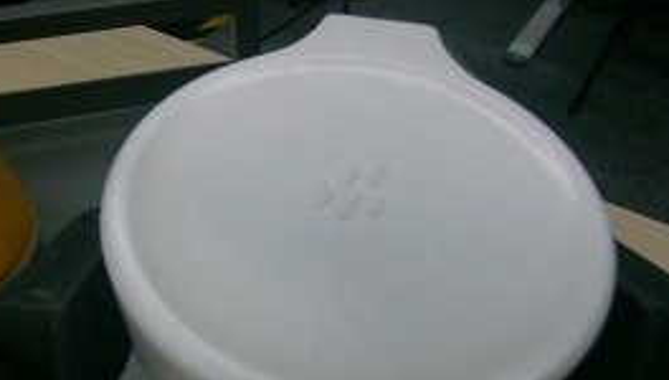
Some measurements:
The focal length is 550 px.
Operator: Give me the depth of point (74, 148).
Robot: 26 cm
Operator: Can you tell how far point (21, 95) is from the camera?
Robot: 26 cm
Operator: Could you tell me how far apart point (505, 59) and point (647, 49) really are?
Robot: 55 cm
Operator: How far back from the lens is point (558, 84)?
Robot: 196 cm
Operator: Is the gap between the camera and point (454, 46) smaller than 500 cm? Return a boolean.
Robot: true
Operator: Please compute the straight-line distance between point (558, 84) and point (74, 148).
Robot: 194 cm
Operator: distance from camera to point (647, 49)?
Robot: 216 cm
